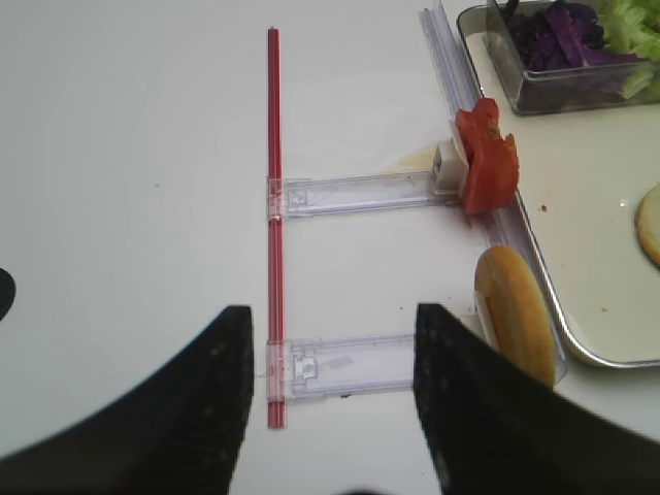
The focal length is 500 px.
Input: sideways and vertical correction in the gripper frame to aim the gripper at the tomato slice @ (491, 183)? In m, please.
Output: right: 0.112 m, then down: 0.032 m
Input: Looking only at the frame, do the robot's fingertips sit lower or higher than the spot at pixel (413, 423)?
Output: higher
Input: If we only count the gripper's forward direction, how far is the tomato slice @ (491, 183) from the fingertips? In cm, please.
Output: 23.3 cm
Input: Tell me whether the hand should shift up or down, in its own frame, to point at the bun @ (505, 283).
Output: down
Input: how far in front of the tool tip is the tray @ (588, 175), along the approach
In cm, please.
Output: 29.0 cm
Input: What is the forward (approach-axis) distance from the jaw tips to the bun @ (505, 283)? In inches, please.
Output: 5.2 in
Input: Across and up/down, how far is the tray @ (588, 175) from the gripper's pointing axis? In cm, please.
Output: right: 20.8 cm, then down: 4.4 cm
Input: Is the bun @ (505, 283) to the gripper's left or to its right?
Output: right
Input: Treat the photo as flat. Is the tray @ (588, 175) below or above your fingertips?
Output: above
